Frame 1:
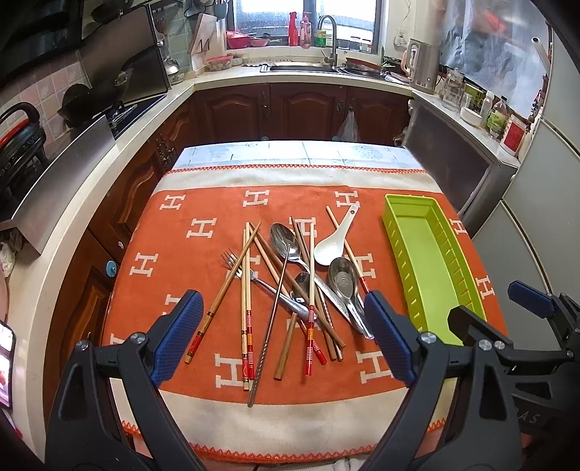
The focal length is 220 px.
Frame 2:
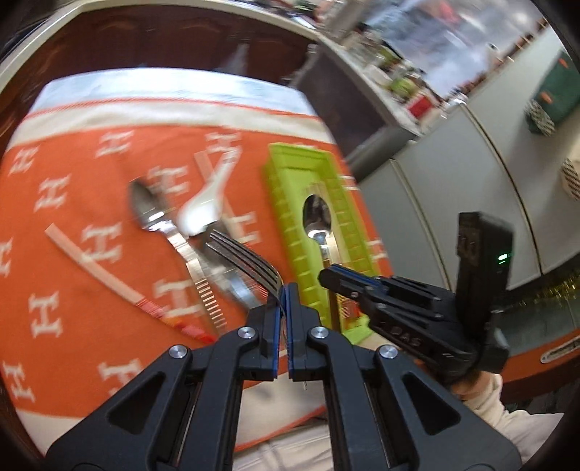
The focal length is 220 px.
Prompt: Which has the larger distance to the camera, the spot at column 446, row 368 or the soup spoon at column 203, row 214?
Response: the soup spoon at column 203, row 214

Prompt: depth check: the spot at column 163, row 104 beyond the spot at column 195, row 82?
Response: no

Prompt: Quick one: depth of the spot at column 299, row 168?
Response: 38.0 cm

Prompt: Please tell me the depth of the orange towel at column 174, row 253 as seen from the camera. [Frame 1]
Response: 33.3 cm

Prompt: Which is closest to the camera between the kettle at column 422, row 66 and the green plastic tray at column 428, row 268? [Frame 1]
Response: the green plastic tray

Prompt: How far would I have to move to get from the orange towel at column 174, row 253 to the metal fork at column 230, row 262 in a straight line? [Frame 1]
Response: 10.0 cm

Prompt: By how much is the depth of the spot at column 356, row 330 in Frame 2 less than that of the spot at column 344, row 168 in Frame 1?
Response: 18.9 cm

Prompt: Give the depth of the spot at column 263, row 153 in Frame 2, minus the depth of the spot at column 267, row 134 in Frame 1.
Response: -68.2 cm

